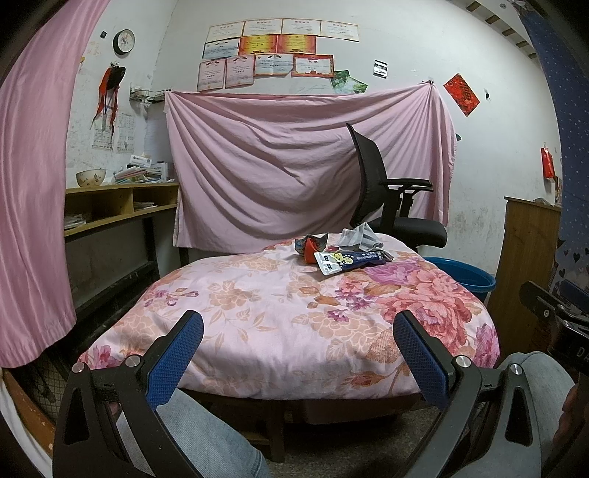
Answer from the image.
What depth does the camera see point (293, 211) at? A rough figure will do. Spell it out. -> One hundred thirty-five centimetres
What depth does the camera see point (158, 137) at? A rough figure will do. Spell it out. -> One hundred twenty-four centimetres
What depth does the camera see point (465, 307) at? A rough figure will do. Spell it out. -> Twenty-five centimetres
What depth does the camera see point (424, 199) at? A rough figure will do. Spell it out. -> One hundred thirty-five centimetres
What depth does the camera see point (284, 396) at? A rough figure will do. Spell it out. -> Twenty-four centimetres
